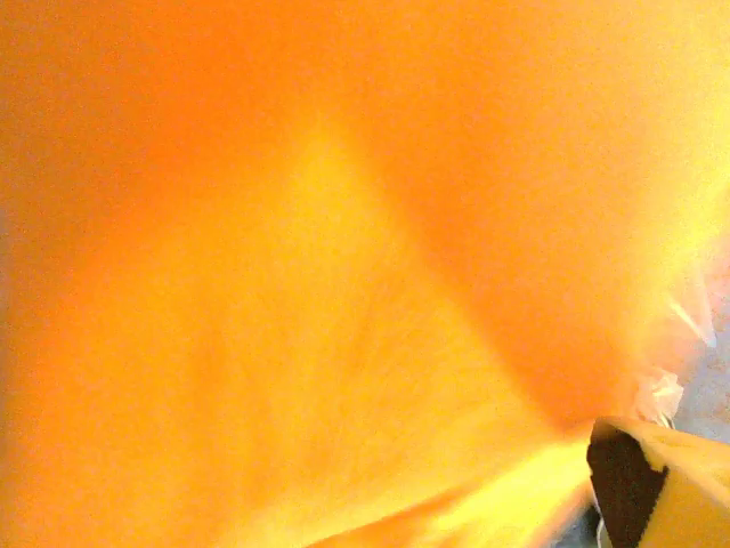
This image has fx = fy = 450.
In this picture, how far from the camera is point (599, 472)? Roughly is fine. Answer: 9 cm
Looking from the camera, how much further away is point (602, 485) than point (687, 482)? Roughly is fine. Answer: 2 cm
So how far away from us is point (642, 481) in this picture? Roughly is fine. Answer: 8 cm
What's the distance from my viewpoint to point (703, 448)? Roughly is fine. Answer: 7 cm
